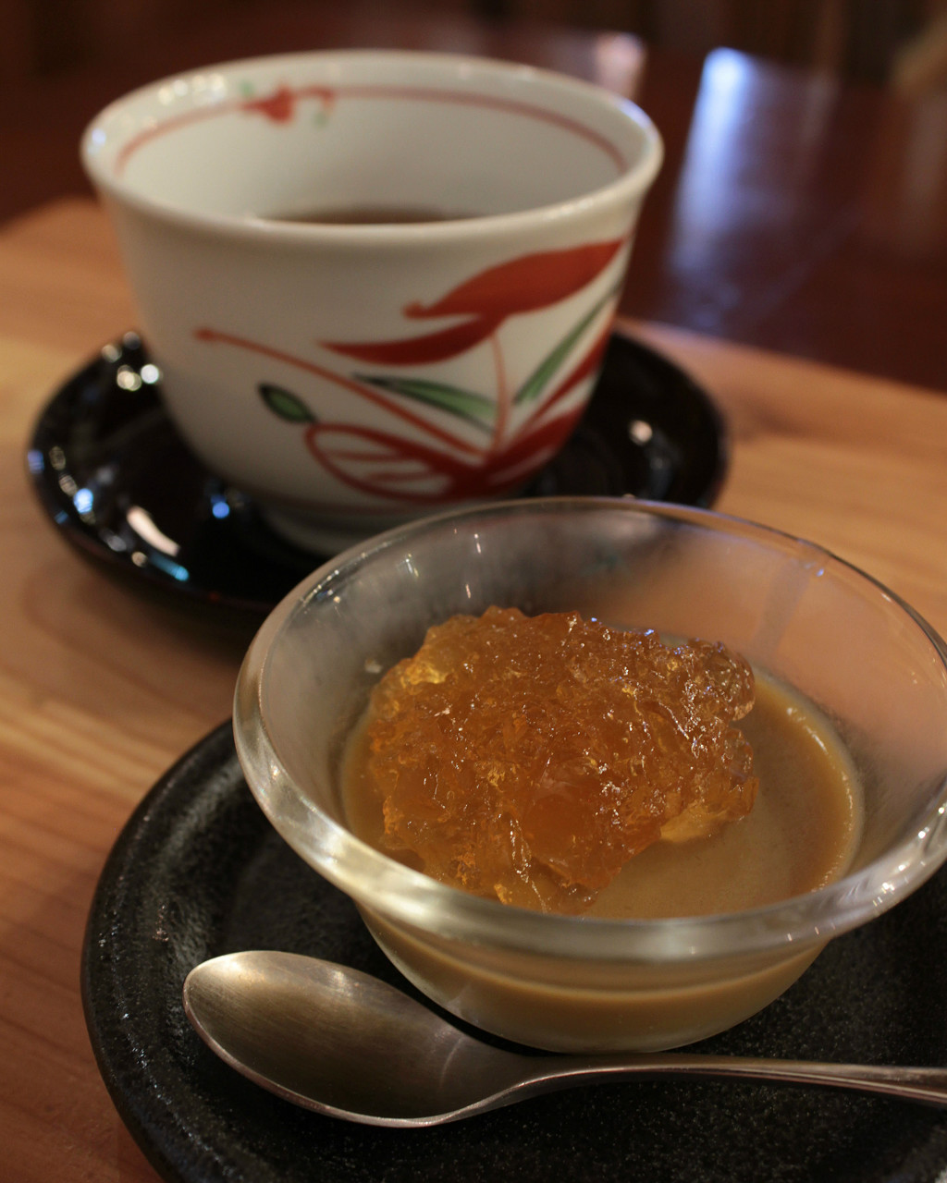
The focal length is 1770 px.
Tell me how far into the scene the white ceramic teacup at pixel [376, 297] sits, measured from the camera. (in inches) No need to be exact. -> I'd say 10 in.
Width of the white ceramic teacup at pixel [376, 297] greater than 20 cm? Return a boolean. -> False
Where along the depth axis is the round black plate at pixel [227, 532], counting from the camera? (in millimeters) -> 296 mm or so.
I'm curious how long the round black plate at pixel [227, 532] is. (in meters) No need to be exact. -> It's 0.12 m long.
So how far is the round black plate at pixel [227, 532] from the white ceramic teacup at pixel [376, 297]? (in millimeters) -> Estimated: 55 mm.
